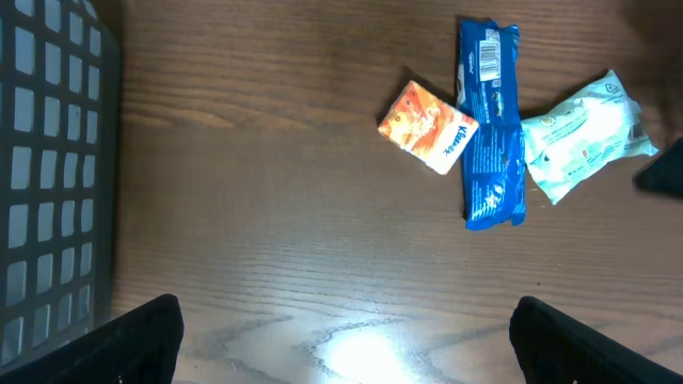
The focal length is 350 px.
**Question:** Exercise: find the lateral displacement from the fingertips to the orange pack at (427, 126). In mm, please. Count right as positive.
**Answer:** +72

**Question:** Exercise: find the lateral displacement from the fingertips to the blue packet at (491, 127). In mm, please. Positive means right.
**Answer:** +127

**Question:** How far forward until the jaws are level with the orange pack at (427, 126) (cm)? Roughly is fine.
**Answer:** 22

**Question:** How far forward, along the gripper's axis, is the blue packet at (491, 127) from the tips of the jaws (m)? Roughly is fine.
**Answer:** 0.22

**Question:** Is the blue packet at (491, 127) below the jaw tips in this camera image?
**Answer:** no

